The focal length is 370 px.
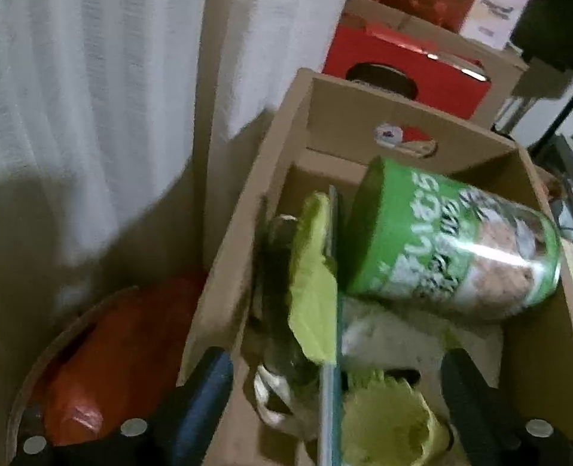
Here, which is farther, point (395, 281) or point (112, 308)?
point (112, 308)

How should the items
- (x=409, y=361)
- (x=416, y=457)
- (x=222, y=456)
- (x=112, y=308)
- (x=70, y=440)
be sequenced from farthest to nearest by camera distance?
(x=112, y=308) > (x=70, y=440) > (x=409, y=361) > (x=222, y=456) > (x=416, y=457)

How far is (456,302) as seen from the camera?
223 millimetres

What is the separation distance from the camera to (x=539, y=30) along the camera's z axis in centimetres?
53.7

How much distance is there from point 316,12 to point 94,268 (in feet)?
1.177

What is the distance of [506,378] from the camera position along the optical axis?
235mm

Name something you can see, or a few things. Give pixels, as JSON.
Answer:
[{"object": "pale curtain", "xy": [9, 81]}]

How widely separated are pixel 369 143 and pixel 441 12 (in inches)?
14.57

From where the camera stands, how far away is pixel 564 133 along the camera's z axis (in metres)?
0.928

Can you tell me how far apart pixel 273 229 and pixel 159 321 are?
208 mm

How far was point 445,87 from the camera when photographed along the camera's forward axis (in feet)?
1.685

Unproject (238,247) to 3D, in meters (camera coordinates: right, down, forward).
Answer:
(-0.024, 0.007, 0.183)

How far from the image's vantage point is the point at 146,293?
1.307 feet

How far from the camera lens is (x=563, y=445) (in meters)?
0.053

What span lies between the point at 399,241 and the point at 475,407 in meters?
0.140

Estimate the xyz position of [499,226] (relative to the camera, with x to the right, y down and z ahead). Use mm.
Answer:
(137, -6, 212)

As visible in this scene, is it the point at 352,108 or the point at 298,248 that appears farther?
the point at 352,108

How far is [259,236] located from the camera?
207 mm
